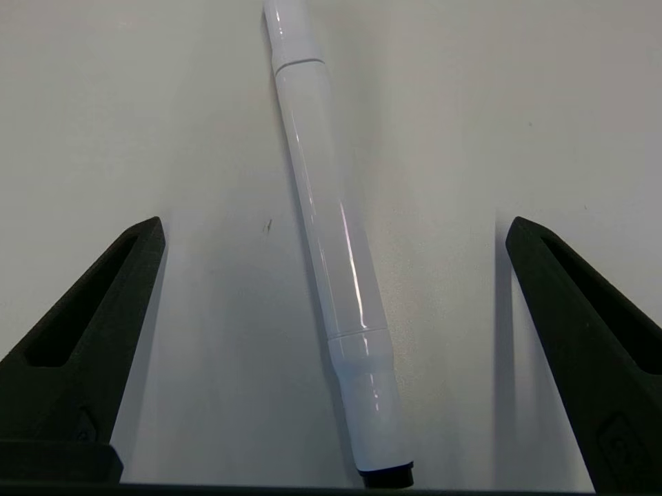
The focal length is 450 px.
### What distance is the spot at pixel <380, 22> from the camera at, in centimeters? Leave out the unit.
16.7

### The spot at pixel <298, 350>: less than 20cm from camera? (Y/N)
Y

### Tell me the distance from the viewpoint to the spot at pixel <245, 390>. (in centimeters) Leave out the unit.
12.0

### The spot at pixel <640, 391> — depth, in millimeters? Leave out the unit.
79

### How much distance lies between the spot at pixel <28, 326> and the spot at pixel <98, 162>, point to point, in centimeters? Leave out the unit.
5.3

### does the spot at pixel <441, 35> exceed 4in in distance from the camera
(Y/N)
Y

